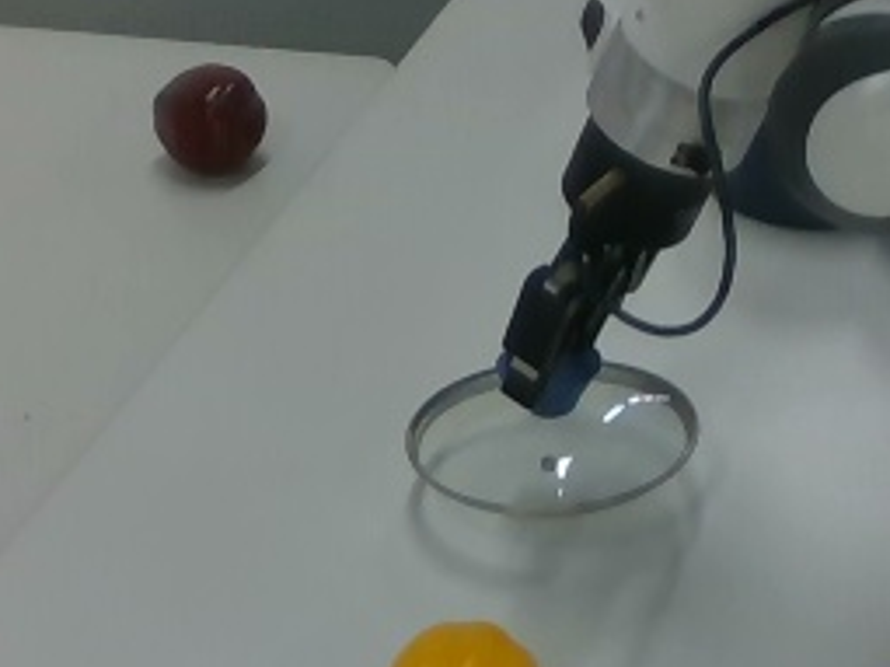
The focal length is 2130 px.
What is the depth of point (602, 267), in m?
1.114
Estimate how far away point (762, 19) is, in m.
0.992
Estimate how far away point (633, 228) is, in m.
1.087
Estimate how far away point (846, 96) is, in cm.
91.3
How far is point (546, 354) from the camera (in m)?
1.125
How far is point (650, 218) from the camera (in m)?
1.082
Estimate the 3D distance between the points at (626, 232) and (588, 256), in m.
0.027
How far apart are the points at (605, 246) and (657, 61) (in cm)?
11.2
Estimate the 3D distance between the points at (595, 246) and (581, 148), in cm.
5.0
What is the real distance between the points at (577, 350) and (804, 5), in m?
0.282
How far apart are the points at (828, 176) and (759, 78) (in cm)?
11.1
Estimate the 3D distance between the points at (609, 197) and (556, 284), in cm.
5.1
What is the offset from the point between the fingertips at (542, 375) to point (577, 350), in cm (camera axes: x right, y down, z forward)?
2.1, -1.5, 1.6
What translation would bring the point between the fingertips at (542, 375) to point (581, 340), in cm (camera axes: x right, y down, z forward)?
2.3, -2.1, 1.1
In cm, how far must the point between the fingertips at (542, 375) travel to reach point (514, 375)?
4.6
